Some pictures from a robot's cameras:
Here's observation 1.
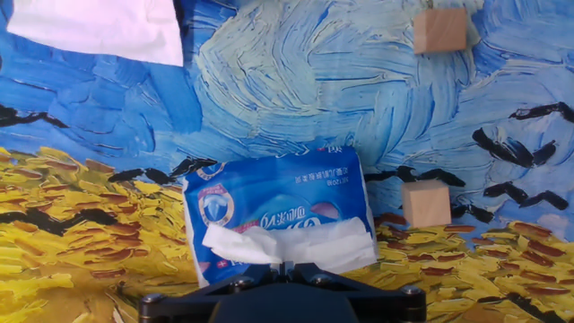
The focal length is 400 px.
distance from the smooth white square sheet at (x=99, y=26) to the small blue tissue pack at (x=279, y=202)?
0.199 metres

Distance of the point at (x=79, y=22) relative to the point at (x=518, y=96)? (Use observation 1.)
0.357 metres

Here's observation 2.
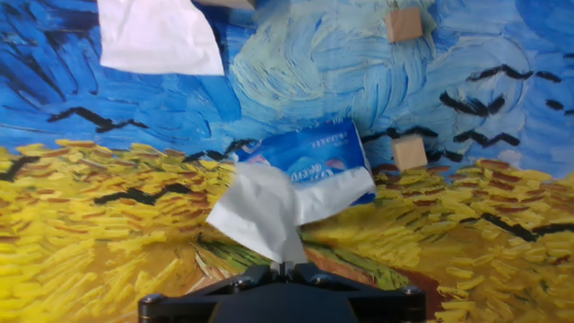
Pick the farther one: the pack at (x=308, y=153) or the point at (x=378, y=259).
the point at (x=378, y=259)

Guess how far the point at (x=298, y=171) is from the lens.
0.428 metres

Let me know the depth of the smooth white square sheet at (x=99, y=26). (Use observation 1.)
0.322 metres

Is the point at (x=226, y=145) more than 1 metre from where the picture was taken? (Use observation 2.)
nope

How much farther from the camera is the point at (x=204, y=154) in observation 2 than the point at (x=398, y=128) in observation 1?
0.147 metres

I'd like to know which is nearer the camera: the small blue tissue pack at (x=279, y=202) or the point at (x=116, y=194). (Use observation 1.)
the small blue tissue pack at (x=279, y=202)

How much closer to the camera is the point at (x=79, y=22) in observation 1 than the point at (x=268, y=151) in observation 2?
0.114 metres

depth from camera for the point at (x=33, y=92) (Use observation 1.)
0.333 metres

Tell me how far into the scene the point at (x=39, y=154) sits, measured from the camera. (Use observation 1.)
0.341 metres

